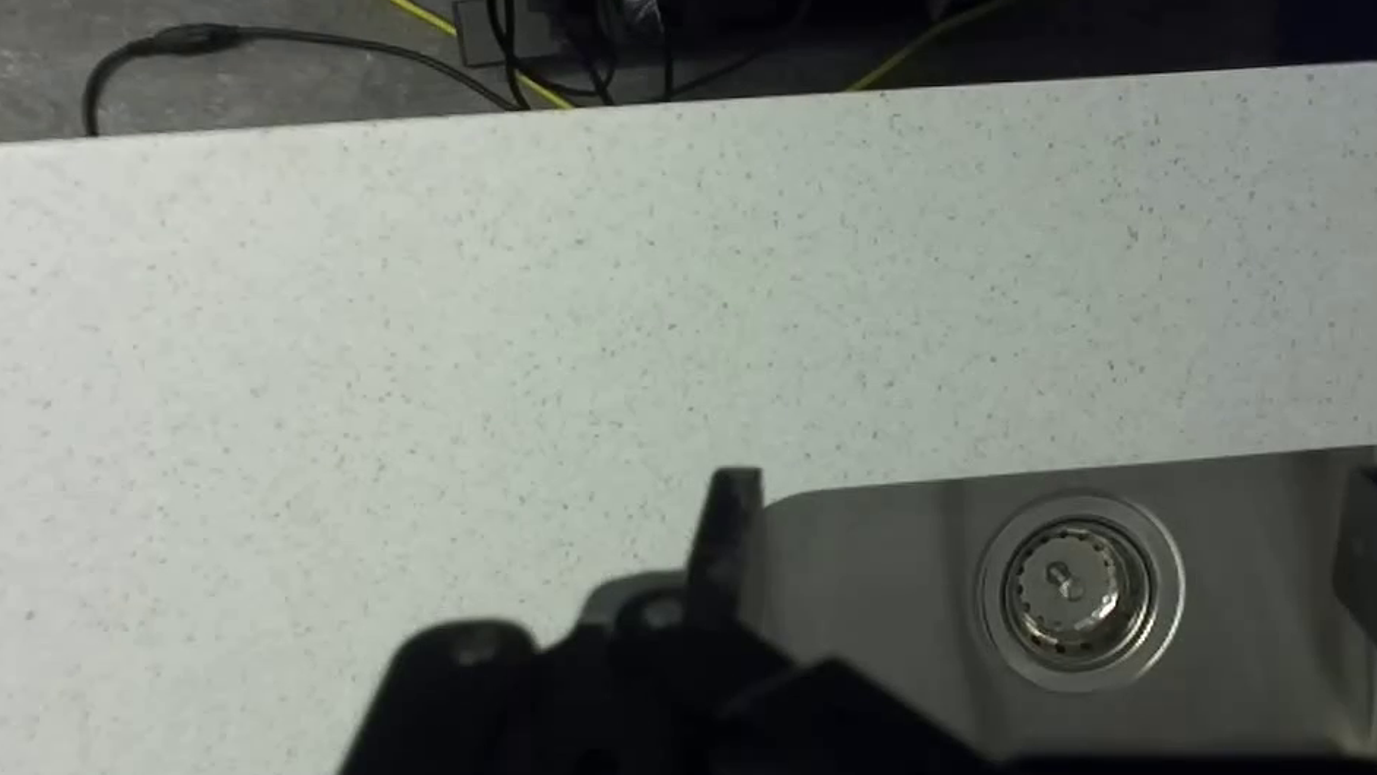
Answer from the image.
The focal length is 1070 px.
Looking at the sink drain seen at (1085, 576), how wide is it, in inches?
The sink drain seen at (1085, 576): about 4.4 in.
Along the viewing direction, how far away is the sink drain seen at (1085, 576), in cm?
Its depth is about 60.8 cm.
